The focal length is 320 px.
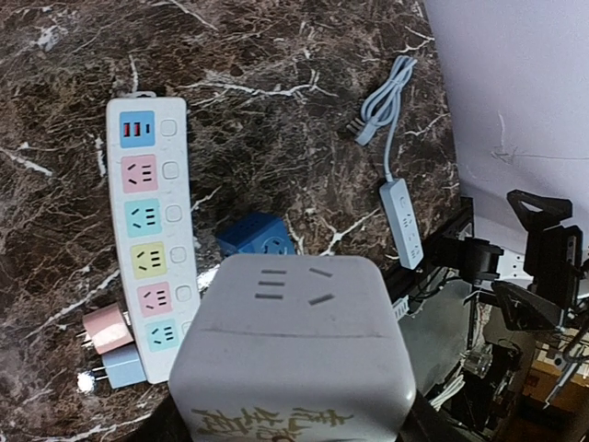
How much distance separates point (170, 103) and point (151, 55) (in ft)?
0.228

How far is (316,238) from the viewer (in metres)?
0.441

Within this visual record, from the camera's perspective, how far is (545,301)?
8.38 inches

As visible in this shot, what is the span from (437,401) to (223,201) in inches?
32.73

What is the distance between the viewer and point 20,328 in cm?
23.6

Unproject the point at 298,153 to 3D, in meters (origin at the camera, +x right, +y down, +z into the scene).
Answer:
(0.016, -0.090, 0.406)

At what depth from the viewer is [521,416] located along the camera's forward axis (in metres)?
3.234

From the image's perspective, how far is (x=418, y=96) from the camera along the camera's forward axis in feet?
1.794

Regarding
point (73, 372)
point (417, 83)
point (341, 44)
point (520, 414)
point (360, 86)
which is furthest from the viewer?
point (520, 414)

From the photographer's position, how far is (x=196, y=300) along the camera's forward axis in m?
0.320

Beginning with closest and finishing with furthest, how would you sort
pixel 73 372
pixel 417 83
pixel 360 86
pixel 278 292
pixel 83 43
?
pixel 278 292 < pixel 83 43 < pixel 73 372 < pixel 360 86 < pixel 417 83

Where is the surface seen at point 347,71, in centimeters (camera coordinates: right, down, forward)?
(9.2, -22.8, 43.6)

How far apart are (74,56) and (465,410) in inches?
158.30

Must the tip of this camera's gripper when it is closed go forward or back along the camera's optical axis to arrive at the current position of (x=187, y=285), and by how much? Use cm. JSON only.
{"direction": "forward", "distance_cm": 22.0}

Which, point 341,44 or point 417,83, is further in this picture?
point 417,83

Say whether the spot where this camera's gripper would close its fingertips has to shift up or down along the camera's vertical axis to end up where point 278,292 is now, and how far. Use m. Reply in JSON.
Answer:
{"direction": "up", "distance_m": 0.035}

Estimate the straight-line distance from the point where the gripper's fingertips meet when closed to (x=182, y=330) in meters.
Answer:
0.257

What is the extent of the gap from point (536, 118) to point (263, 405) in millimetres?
757

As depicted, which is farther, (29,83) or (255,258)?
(29,83)

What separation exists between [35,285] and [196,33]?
322mm

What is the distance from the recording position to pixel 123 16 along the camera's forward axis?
0.836 feet

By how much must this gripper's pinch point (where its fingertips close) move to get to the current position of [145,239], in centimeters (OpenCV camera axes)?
(-13.7, -3.7, 19.0)

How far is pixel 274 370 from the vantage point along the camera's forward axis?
61 mm

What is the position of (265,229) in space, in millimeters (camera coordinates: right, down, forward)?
(-22, 8, 325)

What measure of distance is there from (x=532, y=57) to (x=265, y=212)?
2.106 ft

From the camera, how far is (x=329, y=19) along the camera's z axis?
40.5 cm

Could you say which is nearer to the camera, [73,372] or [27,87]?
[27,87]
